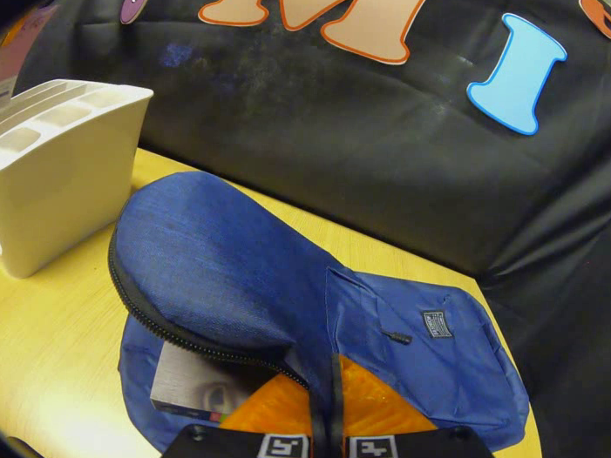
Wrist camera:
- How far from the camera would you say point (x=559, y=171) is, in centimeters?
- About 36.0 cm
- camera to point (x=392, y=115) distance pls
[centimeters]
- About 38.8 cm
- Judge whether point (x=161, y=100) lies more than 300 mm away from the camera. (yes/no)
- Yes
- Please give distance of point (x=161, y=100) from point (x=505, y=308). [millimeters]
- About 926 mm
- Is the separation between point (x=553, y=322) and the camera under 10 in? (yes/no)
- No
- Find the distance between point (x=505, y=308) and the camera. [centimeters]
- About 53.5 cm
